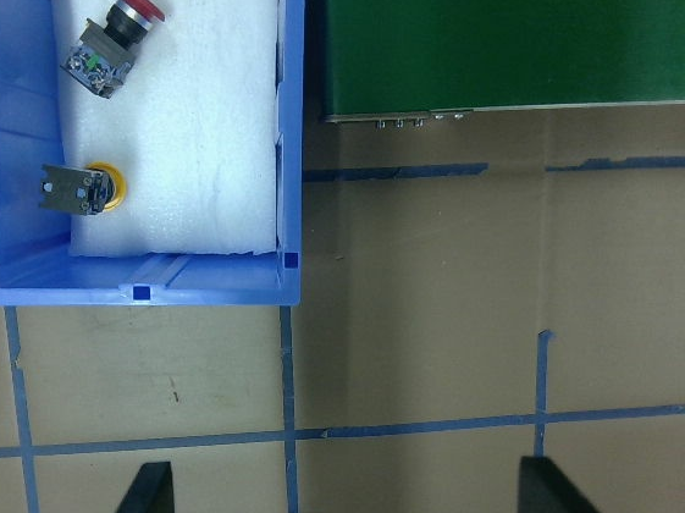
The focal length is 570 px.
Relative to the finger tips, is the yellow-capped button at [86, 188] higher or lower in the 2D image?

higher

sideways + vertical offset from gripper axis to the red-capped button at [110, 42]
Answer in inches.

6 left / 8 up

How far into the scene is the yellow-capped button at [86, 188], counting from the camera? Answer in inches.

15

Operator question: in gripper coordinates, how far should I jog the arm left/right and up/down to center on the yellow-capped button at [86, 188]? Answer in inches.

6 left / 3 up

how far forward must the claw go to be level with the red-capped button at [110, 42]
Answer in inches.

11

